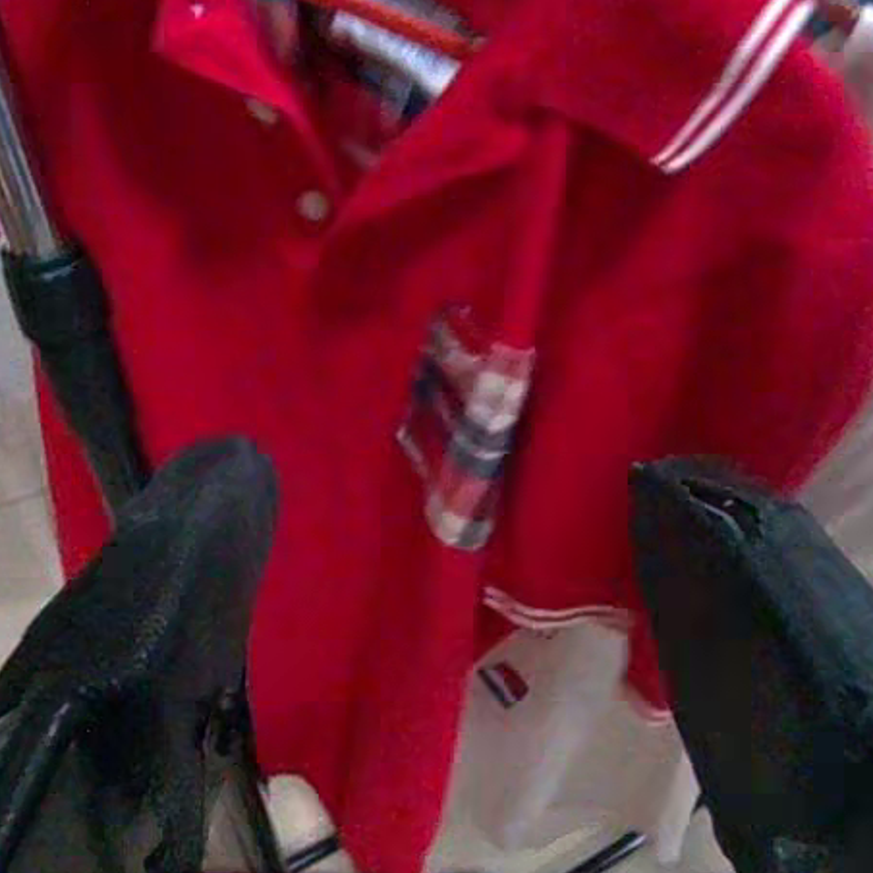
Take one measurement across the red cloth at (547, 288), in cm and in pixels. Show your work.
Real size ≈ 25.5 cm
Edges: (143, 441), (872, 167)
Size in pixels = √((872 - 143)² + (441 - 167)²) = 779 px
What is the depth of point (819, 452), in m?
0.228
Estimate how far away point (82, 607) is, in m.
0.067
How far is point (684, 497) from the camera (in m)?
0.083
